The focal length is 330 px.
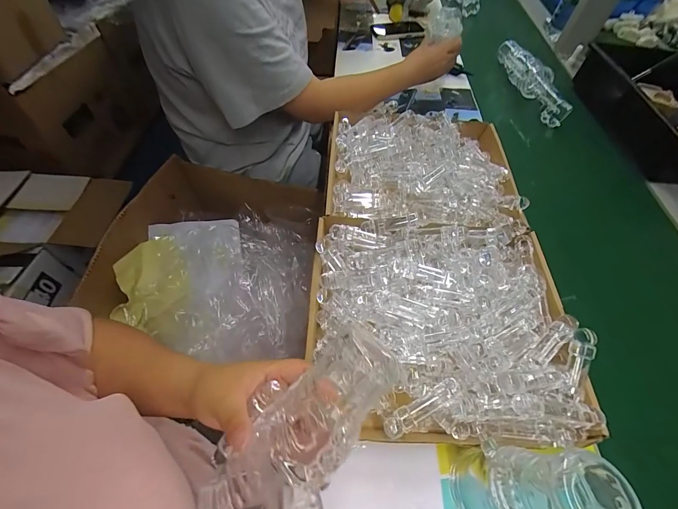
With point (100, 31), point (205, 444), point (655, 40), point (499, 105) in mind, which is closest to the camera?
point (205, 444)

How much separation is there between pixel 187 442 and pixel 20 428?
266 millimetres

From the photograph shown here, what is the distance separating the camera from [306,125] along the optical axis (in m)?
0.822

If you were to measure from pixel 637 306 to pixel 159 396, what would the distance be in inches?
27.01

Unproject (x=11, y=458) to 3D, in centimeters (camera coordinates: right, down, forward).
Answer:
(-18.8, 11.7, 18.7)

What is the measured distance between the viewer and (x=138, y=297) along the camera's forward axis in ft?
2.302

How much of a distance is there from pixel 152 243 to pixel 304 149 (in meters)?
0.421

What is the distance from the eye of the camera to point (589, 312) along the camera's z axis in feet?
1.808

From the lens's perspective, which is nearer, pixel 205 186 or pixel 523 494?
pixel 523 494

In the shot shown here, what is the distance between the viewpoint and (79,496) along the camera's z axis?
20.1cm

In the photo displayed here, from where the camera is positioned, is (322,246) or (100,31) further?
(100,31)

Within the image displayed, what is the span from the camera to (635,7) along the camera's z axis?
110.0 cm

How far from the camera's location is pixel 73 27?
129.1 centimetres

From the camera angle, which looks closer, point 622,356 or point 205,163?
point 622,356

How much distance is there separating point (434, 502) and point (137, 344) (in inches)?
14.12

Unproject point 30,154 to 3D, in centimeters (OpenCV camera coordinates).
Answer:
(-116.6, -37.6, 123.3)

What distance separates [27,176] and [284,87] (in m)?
1.319

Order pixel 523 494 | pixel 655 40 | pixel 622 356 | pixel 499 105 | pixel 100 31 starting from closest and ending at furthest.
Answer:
pixel 523 494, pixel 622 356, pixel 499 105, pixel 655 40, pixel 100 31

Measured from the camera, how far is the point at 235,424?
0.239 m

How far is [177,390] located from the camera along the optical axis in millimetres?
313

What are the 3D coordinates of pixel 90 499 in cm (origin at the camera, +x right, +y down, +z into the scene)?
(-15.6, 15.4, 20.5)

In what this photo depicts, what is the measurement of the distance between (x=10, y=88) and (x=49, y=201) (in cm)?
38.3

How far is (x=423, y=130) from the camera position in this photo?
0.596 metres
